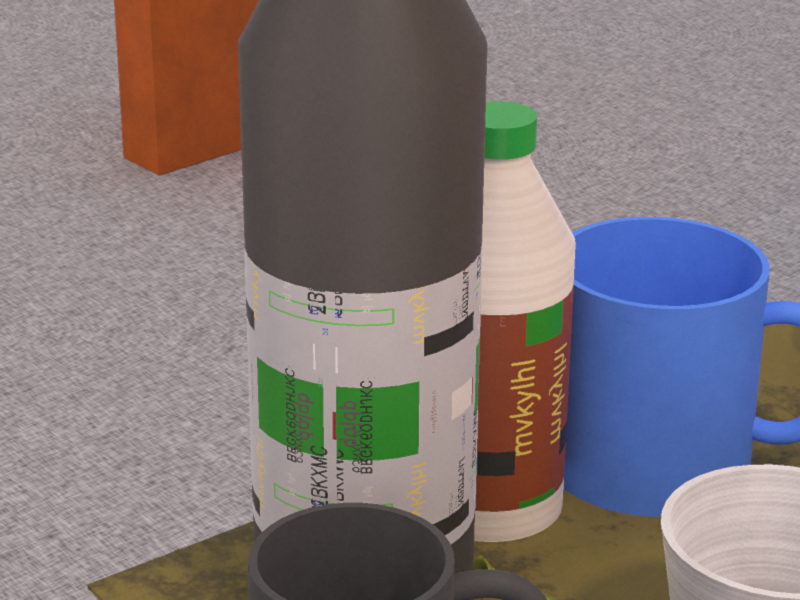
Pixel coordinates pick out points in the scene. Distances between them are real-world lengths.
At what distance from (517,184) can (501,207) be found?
1.1 cm

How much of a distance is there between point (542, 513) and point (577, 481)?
0.104 feet

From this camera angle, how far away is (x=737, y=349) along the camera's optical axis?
2.742ft

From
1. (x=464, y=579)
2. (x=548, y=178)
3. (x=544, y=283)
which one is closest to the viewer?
(x=464, y=579)

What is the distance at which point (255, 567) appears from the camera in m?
0.69

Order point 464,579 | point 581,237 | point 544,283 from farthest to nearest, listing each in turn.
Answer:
point 581,237
point 544,283
point 464,579

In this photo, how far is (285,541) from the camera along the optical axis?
28.18 inches

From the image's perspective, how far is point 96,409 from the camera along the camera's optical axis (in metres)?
2.66

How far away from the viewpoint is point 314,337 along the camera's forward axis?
2.342ft

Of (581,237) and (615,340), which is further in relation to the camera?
(581,237)

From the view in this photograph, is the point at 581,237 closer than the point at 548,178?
Yes

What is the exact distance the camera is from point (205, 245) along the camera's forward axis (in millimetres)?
3118

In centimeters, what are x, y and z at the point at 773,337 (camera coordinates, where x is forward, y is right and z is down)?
(100.9, 18.8, 1.9)

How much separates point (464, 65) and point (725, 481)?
0.616 feet

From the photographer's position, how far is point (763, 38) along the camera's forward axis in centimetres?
400.6

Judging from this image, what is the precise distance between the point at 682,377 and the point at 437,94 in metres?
0.21

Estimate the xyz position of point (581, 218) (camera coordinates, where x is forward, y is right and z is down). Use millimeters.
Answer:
(3217, 292, -131)

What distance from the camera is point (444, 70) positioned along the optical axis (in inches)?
26.67

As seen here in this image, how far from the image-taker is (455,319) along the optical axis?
0.72m

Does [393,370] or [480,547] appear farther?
[480,547]

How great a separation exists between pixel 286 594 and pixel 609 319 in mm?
190

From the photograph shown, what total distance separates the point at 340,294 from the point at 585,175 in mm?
2701

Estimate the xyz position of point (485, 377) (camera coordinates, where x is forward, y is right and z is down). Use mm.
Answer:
(807, 34, 31)
